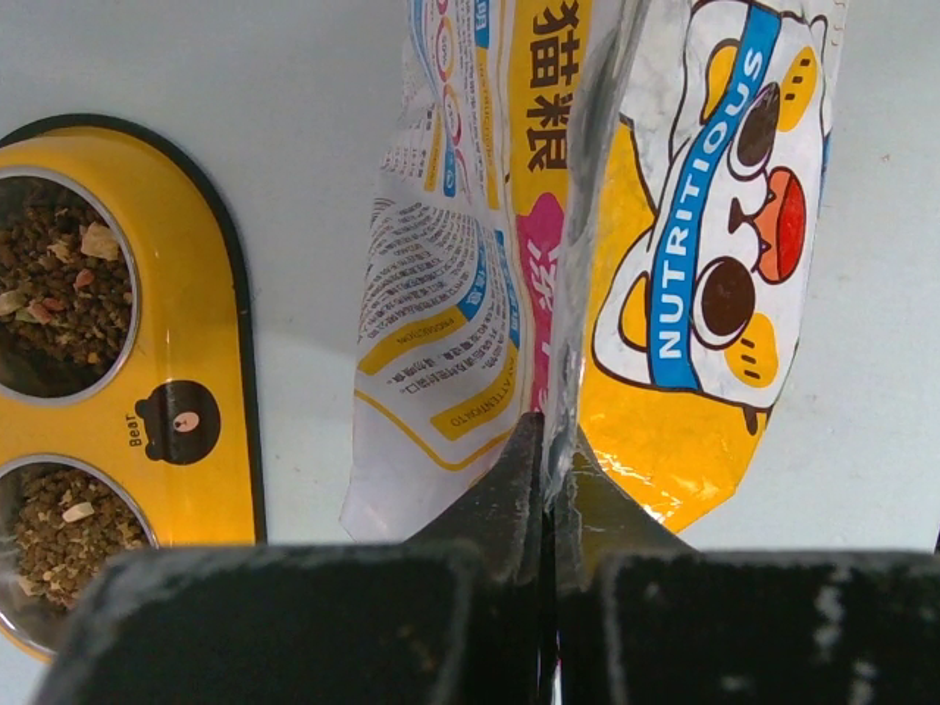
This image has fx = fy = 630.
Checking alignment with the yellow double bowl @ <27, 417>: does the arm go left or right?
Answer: Left.
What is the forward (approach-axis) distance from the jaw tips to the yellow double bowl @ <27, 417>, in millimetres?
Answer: Approx. 132 millimetres.
